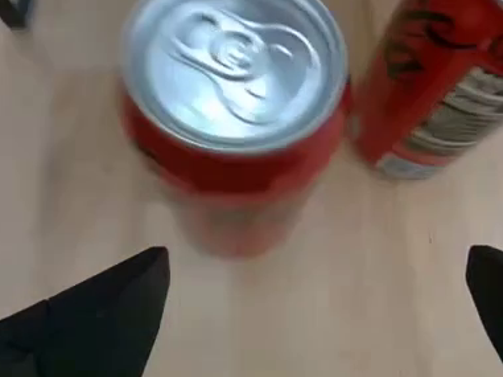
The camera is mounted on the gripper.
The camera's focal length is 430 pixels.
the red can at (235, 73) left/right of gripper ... left
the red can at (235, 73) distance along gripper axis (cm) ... 1.2
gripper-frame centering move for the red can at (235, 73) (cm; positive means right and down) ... -2.2, -4.5
